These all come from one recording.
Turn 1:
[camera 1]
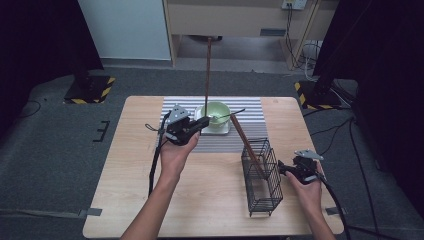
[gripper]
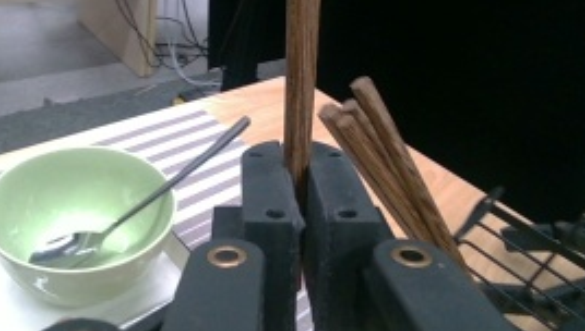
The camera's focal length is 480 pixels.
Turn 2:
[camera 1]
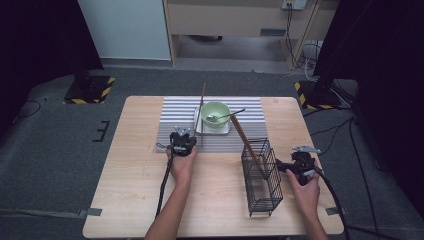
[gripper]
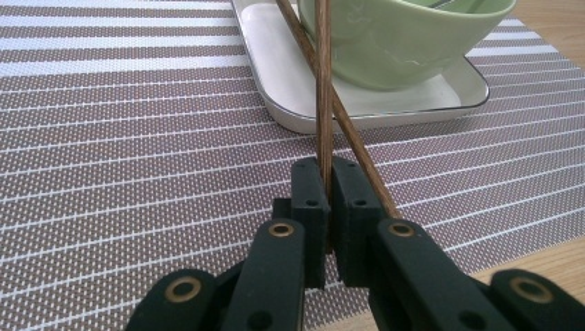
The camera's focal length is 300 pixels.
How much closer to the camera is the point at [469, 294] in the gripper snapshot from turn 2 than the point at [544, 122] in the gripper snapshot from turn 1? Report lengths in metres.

0.884 meters

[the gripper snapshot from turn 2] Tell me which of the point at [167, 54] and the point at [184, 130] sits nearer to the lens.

The point at [184, 130]

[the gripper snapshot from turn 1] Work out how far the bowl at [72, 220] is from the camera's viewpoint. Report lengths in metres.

0.346 meters

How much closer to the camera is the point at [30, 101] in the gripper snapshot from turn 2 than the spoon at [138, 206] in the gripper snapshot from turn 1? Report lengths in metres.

0.180 meters

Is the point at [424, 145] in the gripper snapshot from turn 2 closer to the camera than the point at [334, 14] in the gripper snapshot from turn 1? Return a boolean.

True

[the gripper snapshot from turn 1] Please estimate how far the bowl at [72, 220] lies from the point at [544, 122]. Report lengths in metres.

0.875 meters

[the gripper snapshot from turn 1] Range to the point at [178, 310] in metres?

0.060 meters

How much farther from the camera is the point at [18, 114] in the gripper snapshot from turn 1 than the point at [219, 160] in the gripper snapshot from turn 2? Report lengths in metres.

1.221 meters

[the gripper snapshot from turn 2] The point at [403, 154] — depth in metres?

0.172 meters

